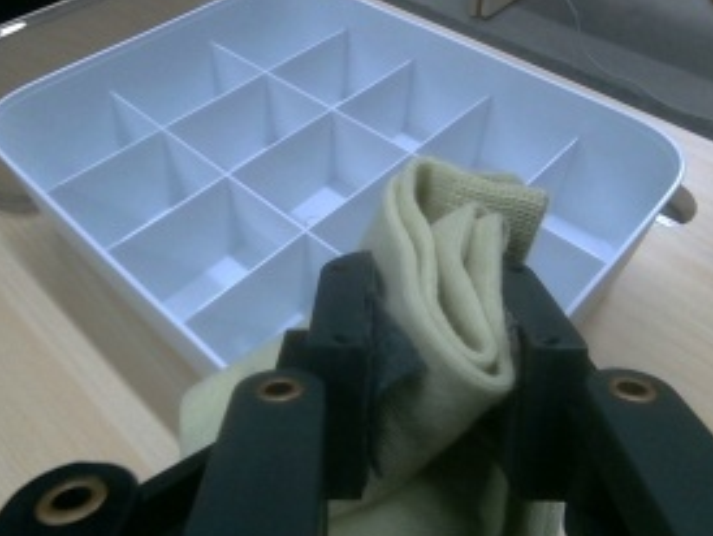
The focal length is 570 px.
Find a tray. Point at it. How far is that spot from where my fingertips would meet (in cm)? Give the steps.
Where the fingertips would meet: at (413, 293), depth ≈ 11.2 cm
Tray: at (232, 144), depth ≈ 37.7 cm
Forward = object depth - fingertip depth = 37.7 - 11.2 = 26.5 cm
Right of the fingertips ≈ -9.9 cm
Down from the fingertips ≈ -8.3 cm
Total distance = √(forward² + right² + down²) = √(26.5² + (-9.9)² + (-8.3)²) = 29.5 cm
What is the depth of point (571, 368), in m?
0.07
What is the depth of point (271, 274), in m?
0.27
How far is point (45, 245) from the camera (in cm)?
34.8
